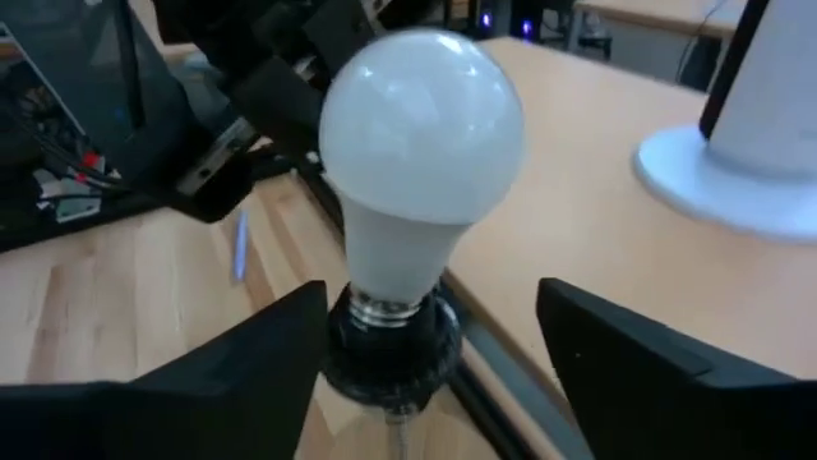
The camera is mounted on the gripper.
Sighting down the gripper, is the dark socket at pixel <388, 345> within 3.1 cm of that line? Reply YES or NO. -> NO
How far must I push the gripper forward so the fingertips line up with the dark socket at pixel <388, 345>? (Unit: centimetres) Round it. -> 4 cm
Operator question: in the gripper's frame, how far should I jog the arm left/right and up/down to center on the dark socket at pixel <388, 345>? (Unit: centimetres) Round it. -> 2 cm to the left and 5 cm down
